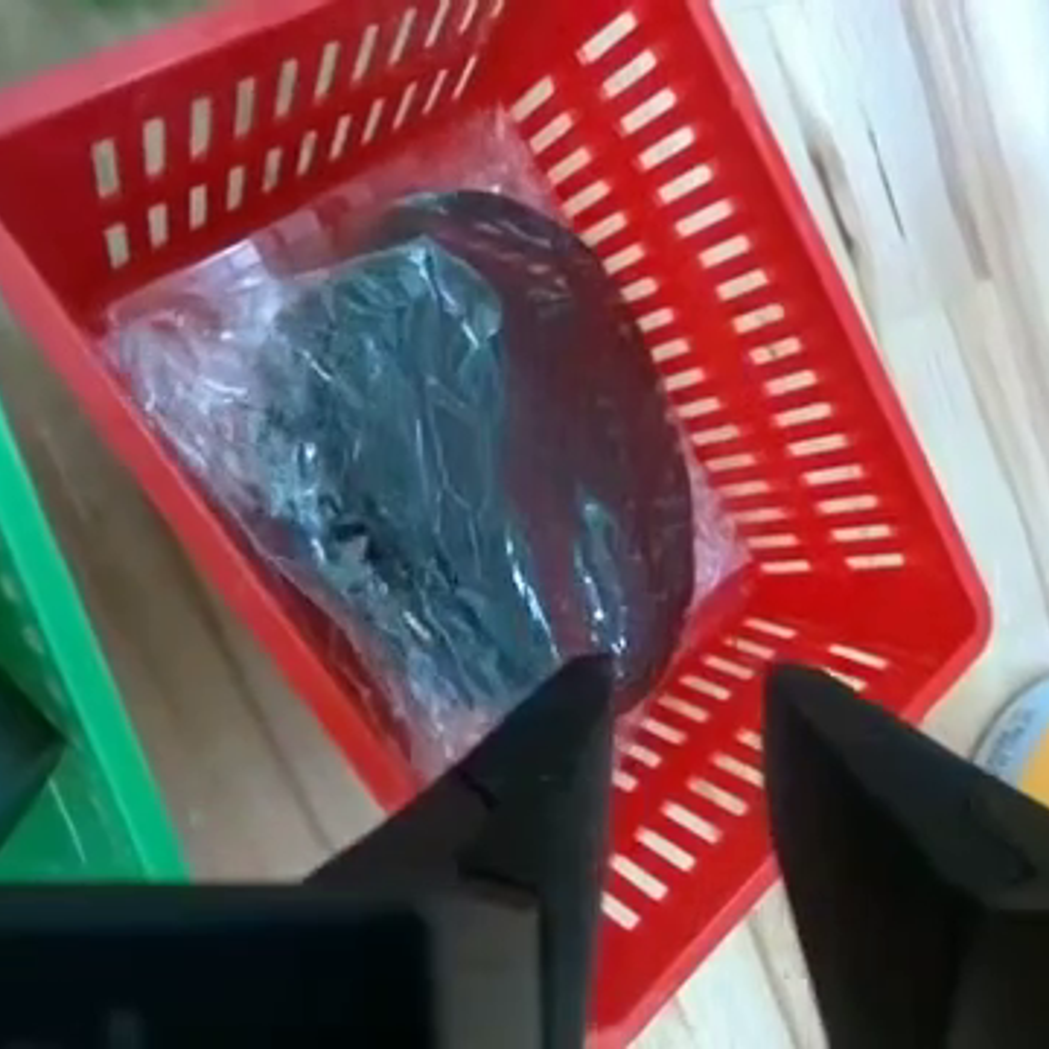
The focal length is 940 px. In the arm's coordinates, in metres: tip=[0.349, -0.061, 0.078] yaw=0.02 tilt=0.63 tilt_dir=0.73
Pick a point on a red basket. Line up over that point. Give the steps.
Red basket: pixel (120, 164)
Going straight down, the gripper lands at: (508, 654)
Gap right in the picture ≈ -0.059 m
Gap up in the picture ≈ 0.068 m
Picture right, in the arm's axes = (cos(yaw), sin(yaw)) = (cos(0.02), sin(0.02)) = (1.000, 0.020)
Picture up, in the arm's axes = (-sin(yaw), cos(yaw)) = (-0.020, 1.000)
Move = gap right * picture right + gap up * picture up = -0.059 * (1.000, 0.020) + 0.068 * (-0.020, 1.000) = (-0.060, 0.067) m
Goal = tip + move = (0.349, -0.061) + (-0.060, 0.067) = (0.289, 0.006) m
Distance to move = sqrt((-0.060)^2 + 0.067^2) = 0.090 m
Lined up before moving (within 0.02 m)? 0.090 >= 0.02, so no
